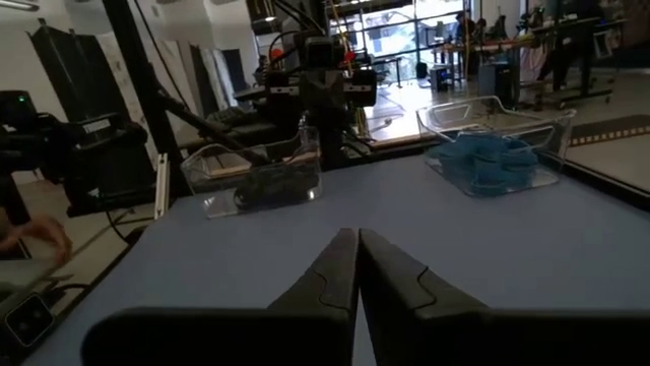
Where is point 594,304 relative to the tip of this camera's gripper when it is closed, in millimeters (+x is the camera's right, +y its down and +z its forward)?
(223, 86, 178)

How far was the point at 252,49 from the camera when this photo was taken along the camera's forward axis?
4488mm

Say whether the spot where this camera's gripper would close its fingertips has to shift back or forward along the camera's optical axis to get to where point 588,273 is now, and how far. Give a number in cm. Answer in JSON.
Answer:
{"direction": "forward", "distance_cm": 21.2}

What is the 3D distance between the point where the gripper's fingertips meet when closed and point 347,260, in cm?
3.1

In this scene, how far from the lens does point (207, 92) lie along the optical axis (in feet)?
12.974

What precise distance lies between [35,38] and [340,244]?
3.054 meters

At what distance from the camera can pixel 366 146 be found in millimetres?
785

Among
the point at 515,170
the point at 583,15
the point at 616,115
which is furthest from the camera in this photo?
the point at 583,15

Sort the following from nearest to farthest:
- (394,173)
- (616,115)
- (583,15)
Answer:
(394,173) → (616,115) → (583,15)

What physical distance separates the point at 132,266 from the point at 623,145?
3512mm

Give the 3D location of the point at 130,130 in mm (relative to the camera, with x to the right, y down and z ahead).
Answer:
(-526, -144, 876)

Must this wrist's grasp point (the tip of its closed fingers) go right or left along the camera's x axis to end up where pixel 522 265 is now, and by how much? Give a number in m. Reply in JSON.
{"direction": "right", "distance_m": 0.196}

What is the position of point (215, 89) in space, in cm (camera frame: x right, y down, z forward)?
(-137.7, -116.6, 406.2)

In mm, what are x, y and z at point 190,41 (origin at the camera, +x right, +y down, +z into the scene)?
(-1753, -1831, 4197)

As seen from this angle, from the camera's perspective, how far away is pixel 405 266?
7.6 cm

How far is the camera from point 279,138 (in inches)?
43.84

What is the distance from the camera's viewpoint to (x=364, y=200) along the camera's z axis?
57.0 centimetres

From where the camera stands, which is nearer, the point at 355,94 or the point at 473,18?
the point at 355,94

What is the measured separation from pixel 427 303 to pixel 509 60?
5018 millimetres

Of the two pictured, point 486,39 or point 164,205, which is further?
point 486,39

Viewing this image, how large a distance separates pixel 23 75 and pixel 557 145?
146.99 inches

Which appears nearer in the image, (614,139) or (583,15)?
(614,139)

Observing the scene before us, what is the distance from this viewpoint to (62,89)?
2306 mm

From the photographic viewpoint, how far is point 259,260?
0.449 metres

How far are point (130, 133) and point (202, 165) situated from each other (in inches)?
13.93

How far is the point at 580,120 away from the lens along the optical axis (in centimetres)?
336.8

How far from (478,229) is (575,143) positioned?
3.164 metres
